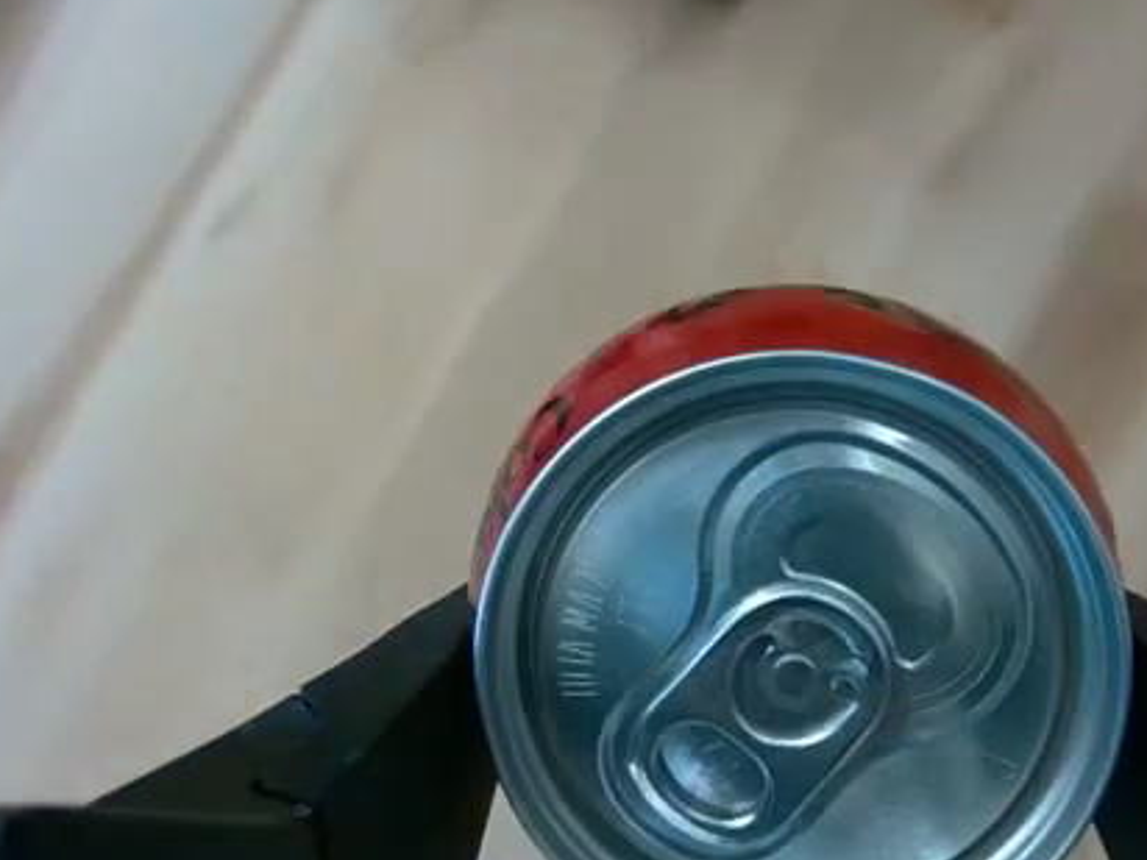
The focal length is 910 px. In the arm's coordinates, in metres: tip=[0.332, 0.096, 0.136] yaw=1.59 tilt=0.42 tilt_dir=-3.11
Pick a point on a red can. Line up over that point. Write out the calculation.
Red can: at (761, 318)
Going straight down, the gripper lands at: (780, 621)
Error right in the image ~ -0.003 m
Error up in the image ~ 0.030 m
Image right, in the arm's axes = (cos(yaw), sin(yaw)) = (cos(1.59), sin(1.59)) = (-0.019, 1.000)
Image up, in the arm's axes = (-sin(yaw), cos(yaw)) = (-1.000, -0.019)
Move = error right * image right + error up * image up = -0.003 * (-0.019, 1.000) + 0.030 * (-1.000, -0.019) = (-0.030, -0.004) m
New position = tip + move = (0.332, 0.096) + (-0.030, -0.004) = (0.302, 0.092) m
Length of the move = sqrt((-0.030)**2 + (-0.004)**2) = 0.030 m
Lined up before moving (within 0.02 m)? 0.030 >= 0.02, so no
